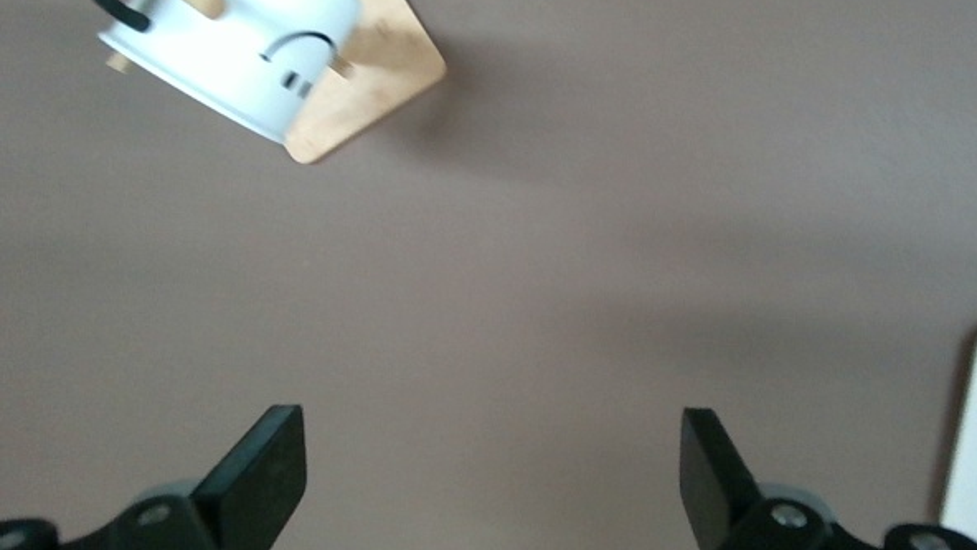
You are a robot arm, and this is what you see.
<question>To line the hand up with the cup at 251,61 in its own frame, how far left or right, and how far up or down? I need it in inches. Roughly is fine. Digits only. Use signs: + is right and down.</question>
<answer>(-5, -4)</answer>
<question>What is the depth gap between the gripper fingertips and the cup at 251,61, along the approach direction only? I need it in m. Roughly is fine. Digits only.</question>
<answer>0.14</answer>
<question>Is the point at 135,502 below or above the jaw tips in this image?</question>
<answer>below</answer>
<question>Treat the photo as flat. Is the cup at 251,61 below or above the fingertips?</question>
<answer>above</answer>
